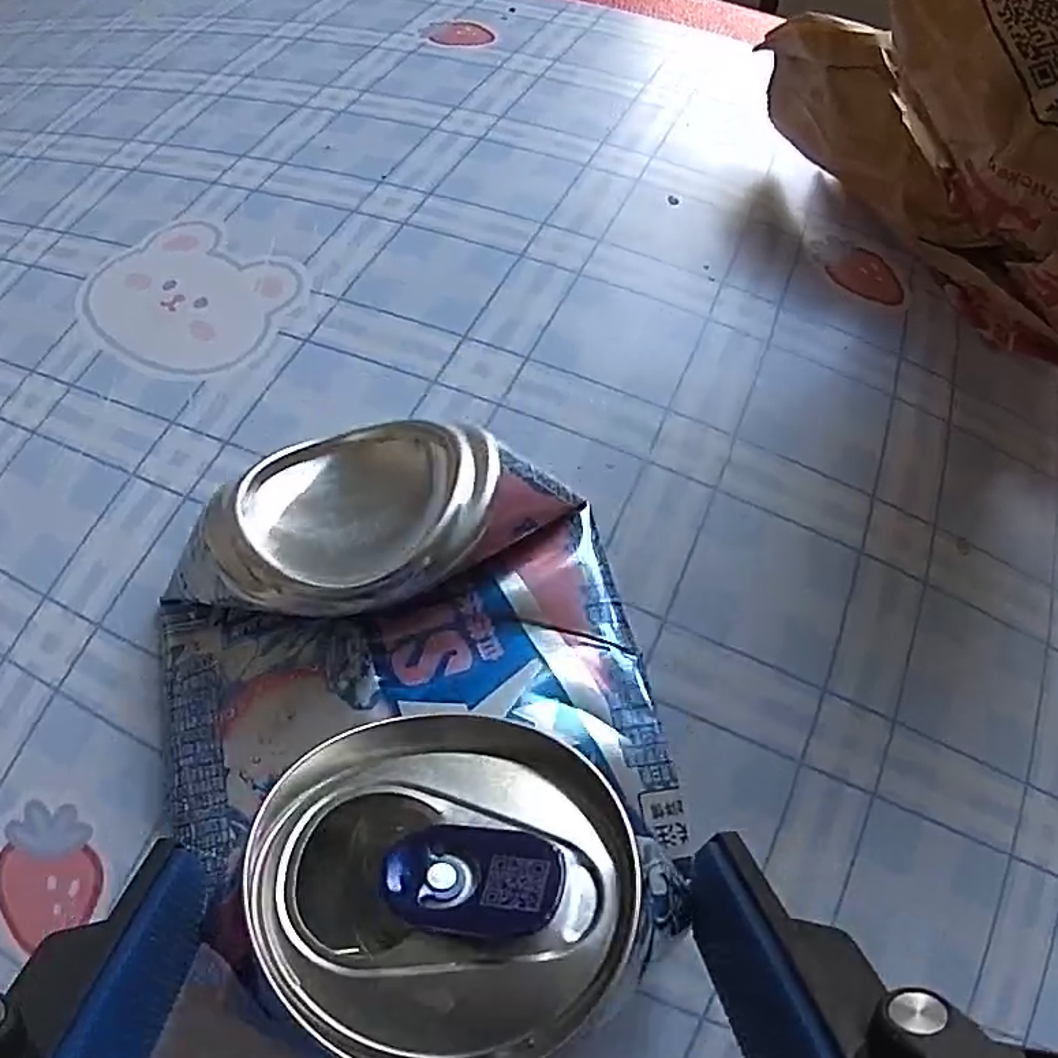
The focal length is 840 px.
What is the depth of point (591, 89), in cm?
24.3
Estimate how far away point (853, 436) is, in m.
0.18
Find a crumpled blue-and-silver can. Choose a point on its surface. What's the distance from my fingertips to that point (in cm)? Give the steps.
Where the fingertips would meet: pixel (449, 857), depth ≈ 12.9 cm
Crumpled blue-and-silver can: pixel (412, 756), depth ≈ 12.0 cm
Ahead = object depth − fingertip depth = 12.0 − 12.9 = -0.9 cm
Right of the fingertips ≈ -0.5 cm
Down from the fingertips ≈ -1.8 cm
Distance = √(ahead² + right² + down²) = √((-0.9)² + (-0.5)² + (-1.8)²) = 2.1 cm
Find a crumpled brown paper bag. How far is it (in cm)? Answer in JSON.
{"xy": [1032, 129], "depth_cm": 11.7}
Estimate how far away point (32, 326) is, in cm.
20.4
